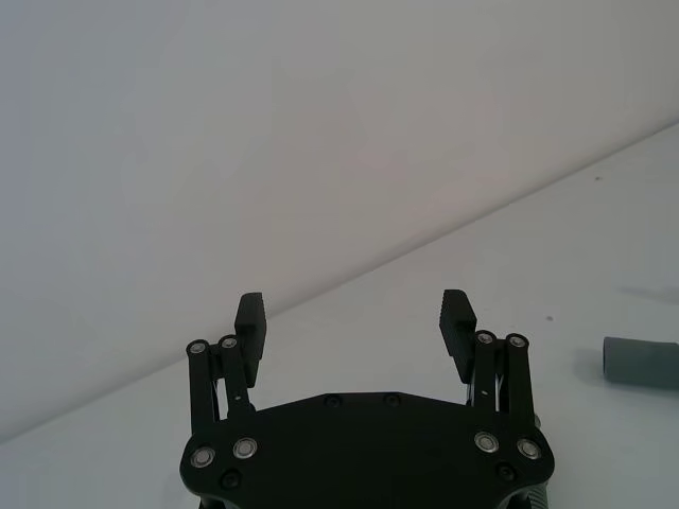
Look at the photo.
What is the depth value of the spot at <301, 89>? roughly 0.329 m
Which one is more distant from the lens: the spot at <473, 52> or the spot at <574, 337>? the spot at <473, 52>
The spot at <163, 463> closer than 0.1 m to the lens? no
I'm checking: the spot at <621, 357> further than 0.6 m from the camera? no
